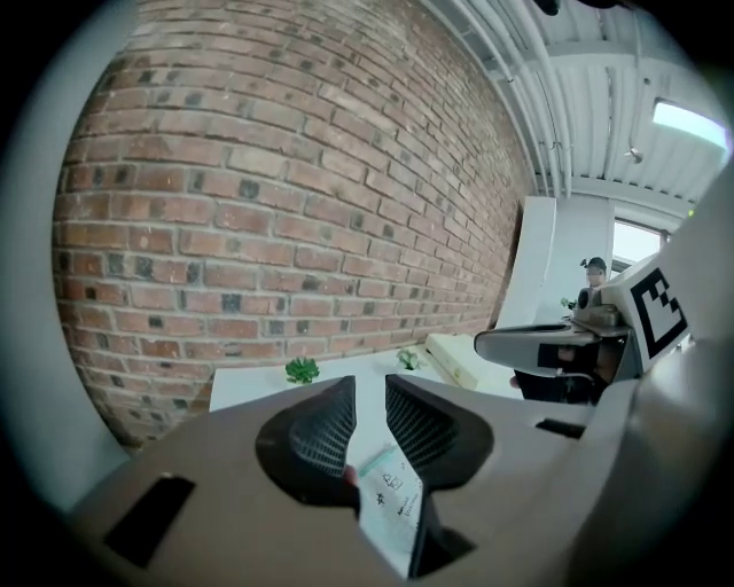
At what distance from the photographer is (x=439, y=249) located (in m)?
0.649

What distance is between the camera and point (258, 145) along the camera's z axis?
25.2 centimetres

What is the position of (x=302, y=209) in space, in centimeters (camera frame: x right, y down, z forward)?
(-14.6, -18.2, 34.7)

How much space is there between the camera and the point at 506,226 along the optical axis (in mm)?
1041

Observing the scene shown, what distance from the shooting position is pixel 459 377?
1.589 ft

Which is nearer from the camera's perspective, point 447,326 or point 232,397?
point 232,397

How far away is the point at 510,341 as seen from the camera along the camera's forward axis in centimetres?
11.7

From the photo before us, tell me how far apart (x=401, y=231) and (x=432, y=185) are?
0.225 metres

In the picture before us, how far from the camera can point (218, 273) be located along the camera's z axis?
0.288m

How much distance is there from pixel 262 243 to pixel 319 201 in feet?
0.518

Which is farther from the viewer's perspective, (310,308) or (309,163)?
(310,308)

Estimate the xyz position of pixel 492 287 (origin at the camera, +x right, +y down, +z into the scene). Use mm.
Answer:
(927, -33, 1137)

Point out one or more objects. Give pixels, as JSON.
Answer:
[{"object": "pouch", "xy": [391, 488]}]

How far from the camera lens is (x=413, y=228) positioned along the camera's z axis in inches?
21.26

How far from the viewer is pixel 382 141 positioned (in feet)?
1.280

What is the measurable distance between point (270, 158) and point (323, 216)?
0.172m

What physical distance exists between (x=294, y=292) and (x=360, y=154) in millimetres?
387

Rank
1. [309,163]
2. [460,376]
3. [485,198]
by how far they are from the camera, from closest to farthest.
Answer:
1. [309,163]
2. [460,376]
3. [485,198]
